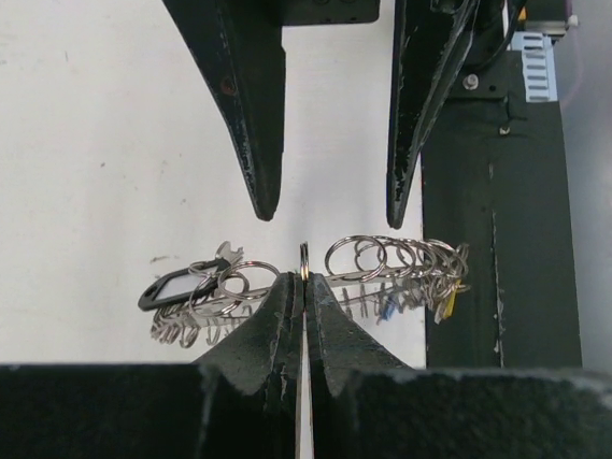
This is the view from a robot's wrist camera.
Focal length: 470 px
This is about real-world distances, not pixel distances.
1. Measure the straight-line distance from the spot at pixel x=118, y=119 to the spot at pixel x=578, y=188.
roughly 423 millimetres
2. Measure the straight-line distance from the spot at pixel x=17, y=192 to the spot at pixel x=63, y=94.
roughly 103 millimetres
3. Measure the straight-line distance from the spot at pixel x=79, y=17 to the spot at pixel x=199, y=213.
roughly 238 millimetres
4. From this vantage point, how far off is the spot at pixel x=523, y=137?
roughly 418 millimetres
